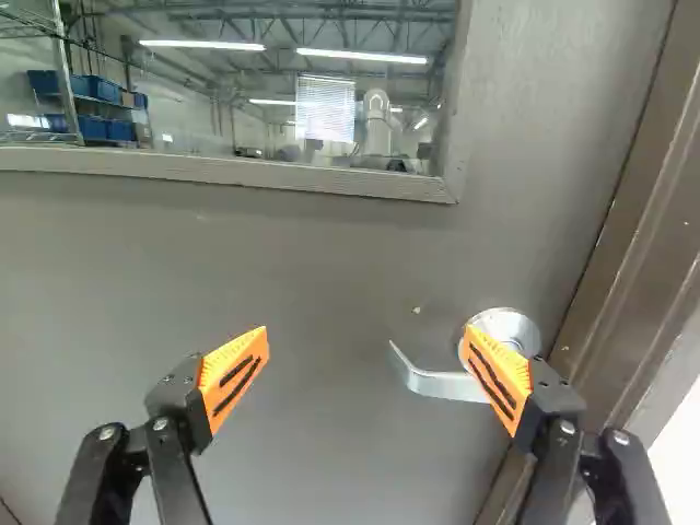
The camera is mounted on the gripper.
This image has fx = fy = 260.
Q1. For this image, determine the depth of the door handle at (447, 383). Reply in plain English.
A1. Maybe 22.6 centimeters.

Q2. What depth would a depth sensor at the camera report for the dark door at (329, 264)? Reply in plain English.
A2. It's roughly 26.7 centimeters from the lens.

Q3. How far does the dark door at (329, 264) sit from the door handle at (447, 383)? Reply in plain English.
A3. I get 15.6 centimeters.

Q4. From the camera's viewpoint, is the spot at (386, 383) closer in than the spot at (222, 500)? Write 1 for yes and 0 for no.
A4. 1

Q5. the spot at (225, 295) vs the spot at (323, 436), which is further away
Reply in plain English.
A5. The spot at (323, 436) lies farther out.

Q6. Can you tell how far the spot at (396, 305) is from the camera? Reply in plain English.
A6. Close to 27.8 centimeters.

